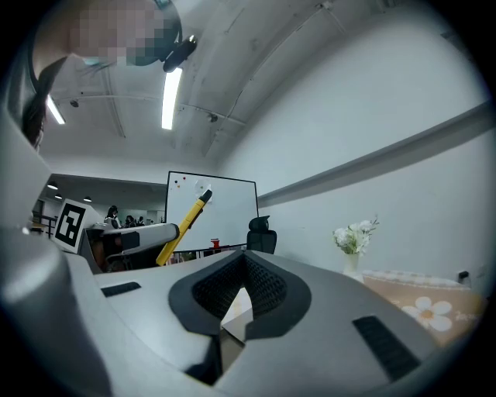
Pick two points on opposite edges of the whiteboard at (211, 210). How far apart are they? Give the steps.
True span ≈ 86.2 cm
Edge pixels: (208, 248), (214, 177)
Span in the image = sqrt((214 - 208)^2 + (248 - 177)^2) = 71 px
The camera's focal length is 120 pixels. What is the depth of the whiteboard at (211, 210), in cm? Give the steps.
Depth = focal length * true span / span in the image = 120 * 86.2 / 71 = 145.7 cm
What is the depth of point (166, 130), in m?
2.406
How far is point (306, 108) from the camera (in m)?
1.064
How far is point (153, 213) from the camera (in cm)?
566.9
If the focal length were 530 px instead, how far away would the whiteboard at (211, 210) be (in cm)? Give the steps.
Depth = focal length * true span / span in the image = 530 * 86.2 / 71 = 643.5 cm
